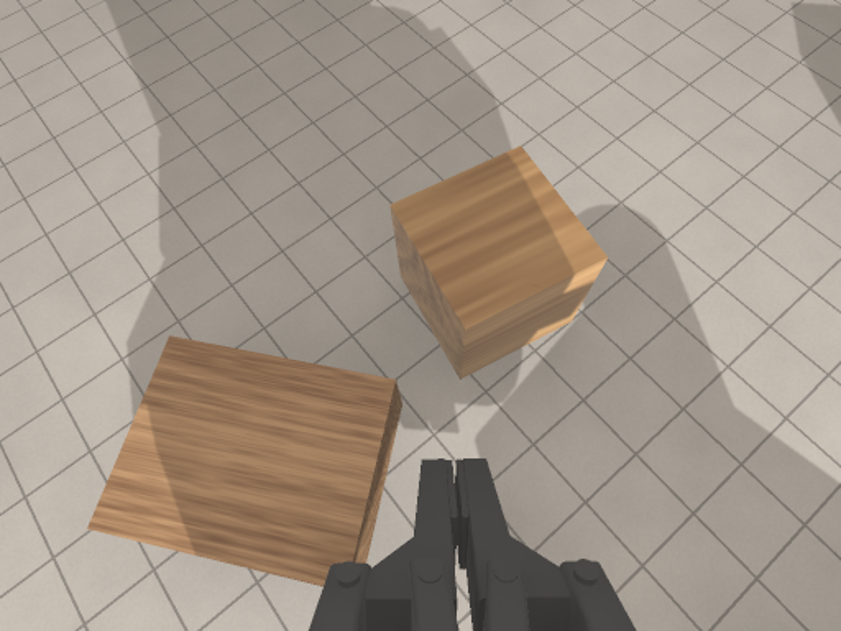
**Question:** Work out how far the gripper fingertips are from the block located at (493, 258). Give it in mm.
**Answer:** Estimated at 58 mm.

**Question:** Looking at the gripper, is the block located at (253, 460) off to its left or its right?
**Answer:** Going by the photo, left.

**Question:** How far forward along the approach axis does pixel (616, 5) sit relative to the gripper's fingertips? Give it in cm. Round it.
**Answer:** 16 cm more.

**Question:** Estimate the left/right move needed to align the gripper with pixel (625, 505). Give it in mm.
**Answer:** Should be 48 mm right.

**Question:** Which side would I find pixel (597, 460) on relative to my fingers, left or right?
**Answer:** Right!

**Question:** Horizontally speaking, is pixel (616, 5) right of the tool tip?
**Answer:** Yes

